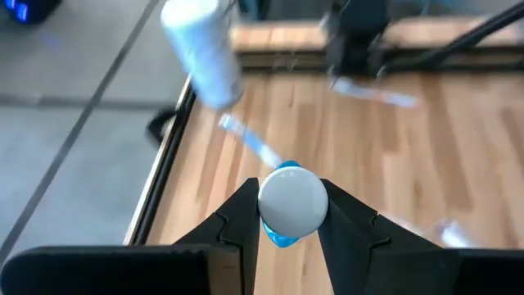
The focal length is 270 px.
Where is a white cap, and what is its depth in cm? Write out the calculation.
Position in the image: (291, 192)
Edges: (293, 166), (293, 237)
Span in the image = 237 - 166 = 71 px
Actual span ~ 2.2 cm
Depth = focal length * actual span / span in the image = 270 * 2.2 / 71 = 8.4 cm
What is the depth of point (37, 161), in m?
1.729
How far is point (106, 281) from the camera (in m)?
0.035
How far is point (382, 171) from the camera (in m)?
0.478
